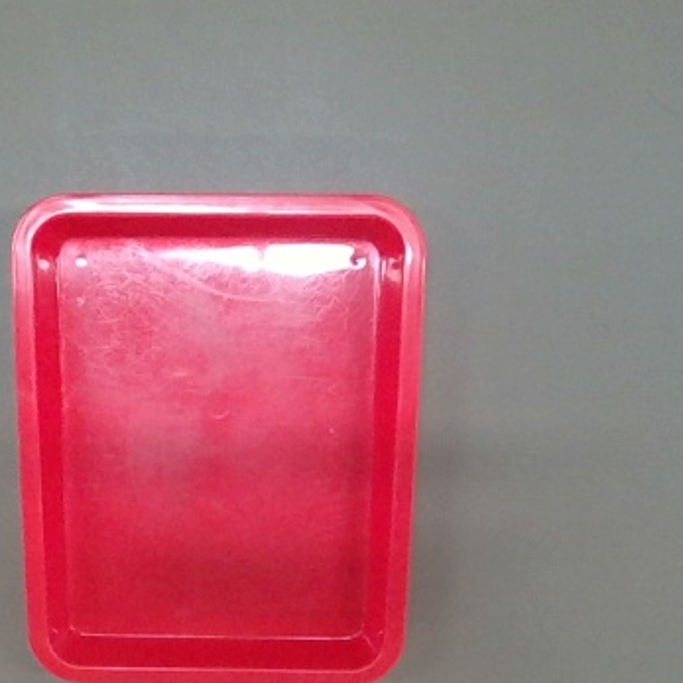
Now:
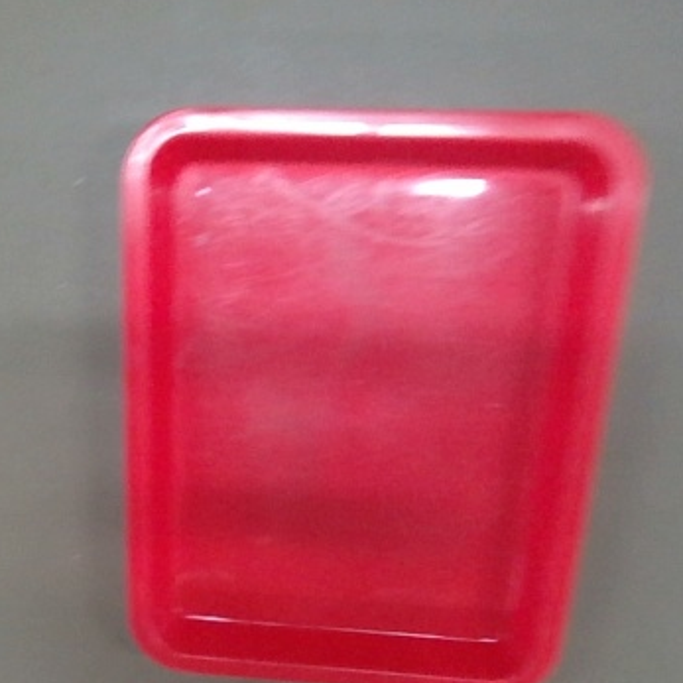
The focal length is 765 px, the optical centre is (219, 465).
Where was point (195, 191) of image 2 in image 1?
[75, 261]
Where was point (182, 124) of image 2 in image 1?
[61, 207]
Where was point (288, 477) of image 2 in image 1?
[165, 501]
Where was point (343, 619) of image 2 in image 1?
[221, 627]
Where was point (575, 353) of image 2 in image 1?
[390, 383]
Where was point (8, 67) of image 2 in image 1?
out of view
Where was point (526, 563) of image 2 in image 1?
[371, 565]
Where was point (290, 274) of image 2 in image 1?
[156, 328]
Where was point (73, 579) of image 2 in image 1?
out of view
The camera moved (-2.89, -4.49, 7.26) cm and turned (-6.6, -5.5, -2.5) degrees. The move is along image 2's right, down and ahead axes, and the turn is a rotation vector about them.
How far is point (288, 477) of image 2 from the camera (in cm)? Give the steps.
Match in image 1: (165, 501)
Lens distortion: small
With the camera's turn undone = (165, 501) rotated by (6.6, 5.5, 2.5) degrees = (239, 412)
Parallax in y = 412 - 477 = -65 px
Pixels from centre = 412 - 465 = -53 px
Depth = (focal length * move down - pixels from centre * move ahead) / parallax = (765 * (-4.49) - (-53) * 7.26) / (-65) = (-3434.85 - (-384.78)) / (-65) = -3050.07 / (-65) = 46.9 cm
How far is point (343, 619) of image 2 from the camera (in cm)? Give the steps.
Match in image 1: (221, 627)
Lens distortion: small
With the camera's turn undone = (221, 627) rotated by (6.6, 5.5, 2.5) degrees = (289, 539)
Parallax in y = 539 - 619 = -80 px
Pixels from centre = 539 - 465 = 74 px
Depth = (focal length * move down - pixels from centre * move ahead) / parallax = (765 * (-4.49) - 74 * 7.26) / (-80) = (-3434.85 - 537.24) / (-80) = -3972.09 / (-80) = 49.7 cm
